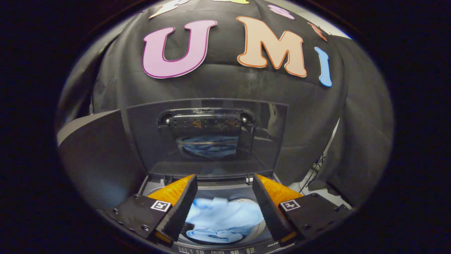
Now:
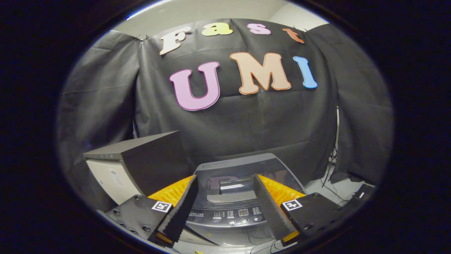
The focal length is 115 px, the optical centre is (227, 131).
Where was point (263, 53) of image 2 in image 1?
[282, 29]
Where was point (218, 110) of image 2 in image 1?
[197, 81]
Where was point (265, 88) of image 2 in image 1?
[276, 66]
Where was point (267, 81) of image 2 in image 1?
[281, 59]
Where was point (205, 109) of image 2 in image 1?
[177, 77]
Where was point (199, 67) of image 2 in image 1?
[187, 25]
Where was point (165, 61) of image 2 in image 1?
[150, 23]
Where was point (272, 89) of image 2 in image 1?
[283, 70]
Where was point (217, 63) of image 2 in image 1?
[214, 22]
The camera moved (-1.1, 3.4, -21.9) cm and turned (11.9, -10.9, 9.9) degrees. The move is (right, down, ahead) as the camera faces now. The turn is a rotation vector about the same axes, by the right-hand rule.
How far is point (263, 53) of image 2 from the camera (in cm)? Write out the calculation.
In image 1: (282, 29)
Lens distortion: too large to triangulate
Depth by eye ≈ 52.9 cm
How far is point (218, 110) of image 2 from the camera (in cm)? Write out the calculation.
In image 1: (197, 81)
Lens distortion: too large to triangulate
Depth by eye ≈ 60.7 cm
